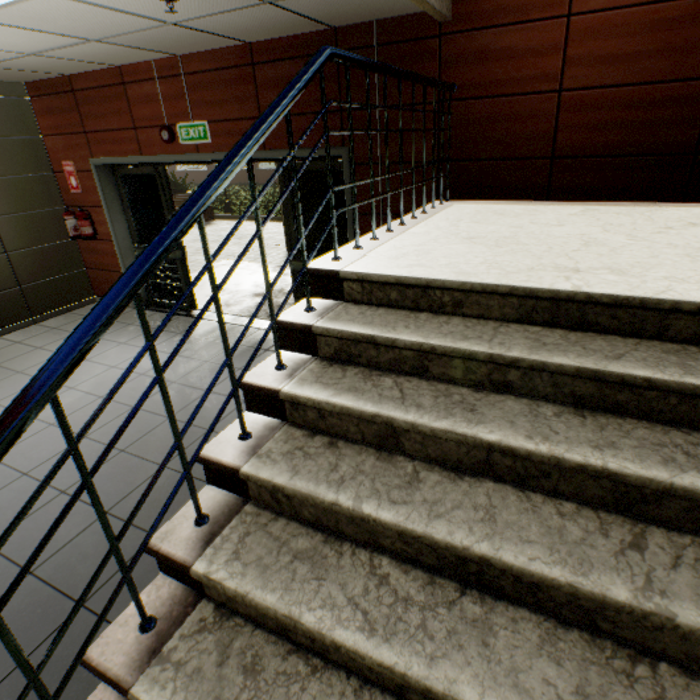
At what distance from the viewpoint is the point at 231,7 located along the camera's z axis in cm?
308

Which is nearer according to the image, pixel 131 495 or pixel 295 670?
pixel 295 670

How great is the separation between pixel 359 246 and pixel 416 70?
2304 mm

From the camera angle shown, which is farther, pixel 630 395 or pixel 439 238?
pixel 439 238

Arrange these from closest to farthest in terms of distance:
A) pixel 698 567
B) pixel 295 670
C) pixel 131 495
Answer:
pixel 698 567
pixel 295 670
pixel 131 495

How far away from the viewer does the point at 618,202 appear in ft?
11.0

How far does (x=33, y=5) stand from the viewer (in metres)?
2.90

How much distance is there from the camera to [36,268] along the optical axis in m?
6.56

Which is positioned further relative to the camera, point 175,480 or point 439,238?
point 175,480

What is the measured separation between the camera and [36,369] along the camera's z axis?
5301mm

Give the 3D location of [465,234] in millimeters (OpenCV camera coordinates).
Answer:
(743, -742, 2620)

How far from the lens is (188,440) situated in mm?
3831

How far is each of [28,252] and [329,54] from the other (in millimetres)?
6542

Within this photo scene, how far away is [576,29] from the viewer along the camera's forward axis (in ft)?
9.84

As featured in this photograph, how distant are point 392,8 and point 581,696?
4.24 m

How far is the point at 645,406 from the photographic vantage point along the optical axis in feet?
4.67

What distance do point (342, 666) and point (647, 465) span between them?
1106 millimetres

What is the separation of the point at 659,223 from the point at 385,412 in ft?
7.64

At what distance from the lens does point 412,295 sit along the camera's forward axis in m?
1.97

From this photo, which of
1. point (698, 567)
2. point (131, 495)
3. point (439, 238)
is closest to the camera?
point (698, 567)

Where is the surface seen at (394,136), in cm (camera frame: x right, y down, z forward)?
(44, -207, 396)

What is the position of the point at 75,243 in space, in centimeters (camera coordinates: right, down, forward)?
(-442, -175, 698)

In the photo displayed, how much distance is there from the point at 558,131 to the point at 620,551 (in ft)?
11.0
